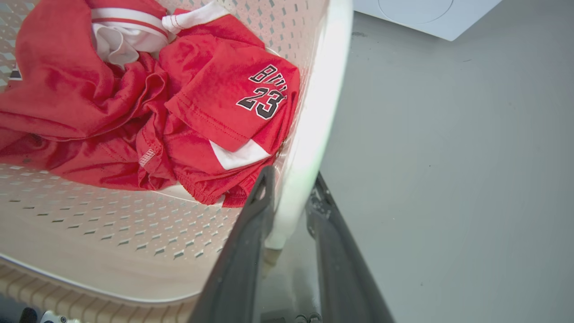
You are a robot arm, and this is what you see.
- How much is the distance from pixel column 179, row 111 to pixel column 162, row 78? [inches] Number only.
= 2.5
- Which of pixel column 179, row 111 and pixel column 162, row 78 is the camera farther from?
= pixel column 162, row 78
